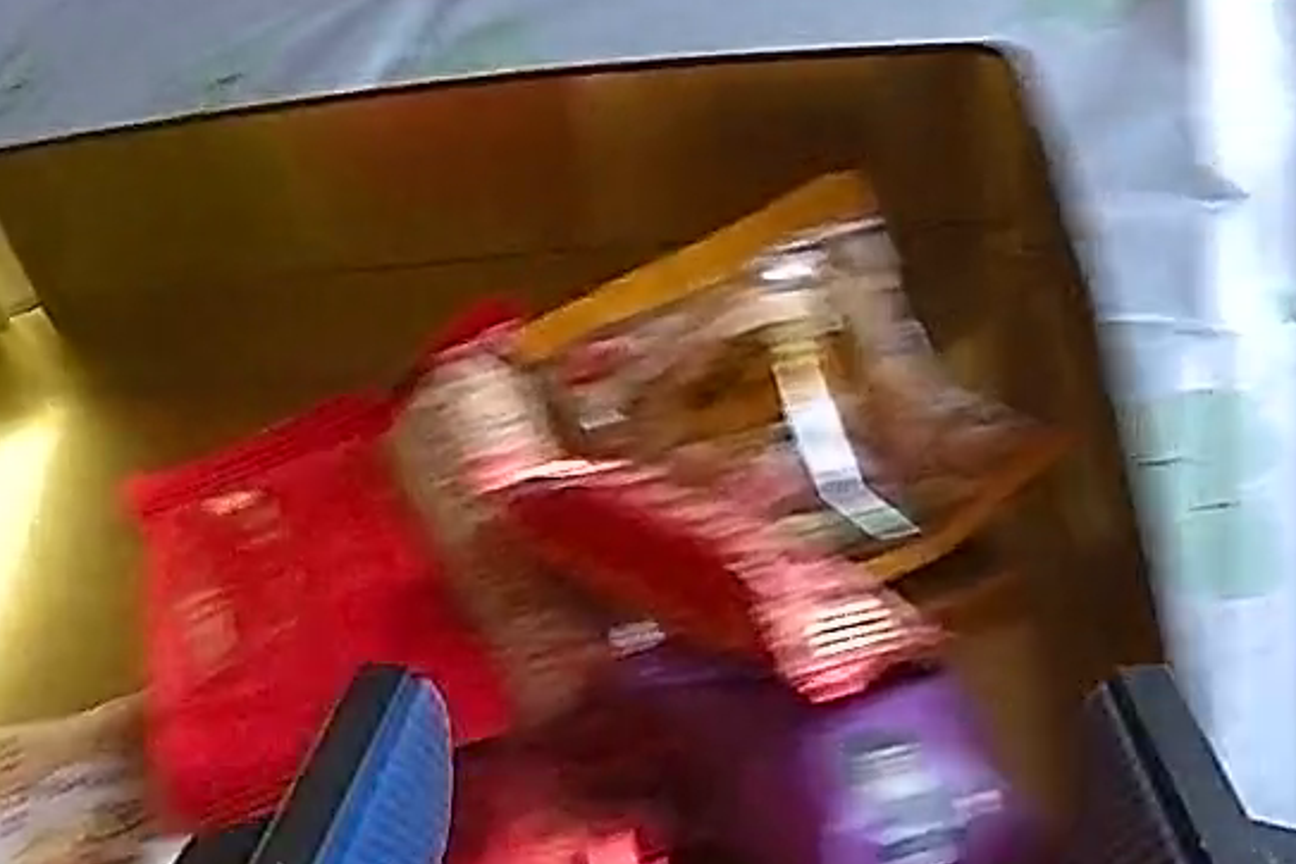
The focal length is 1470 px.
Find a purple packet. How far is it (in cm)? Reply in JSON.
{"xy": [891, 862], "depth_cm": 19.4}
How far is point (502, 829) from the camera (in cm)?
19.6
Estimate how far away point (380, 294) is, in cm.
35.5
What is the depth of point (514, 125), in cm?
33.8
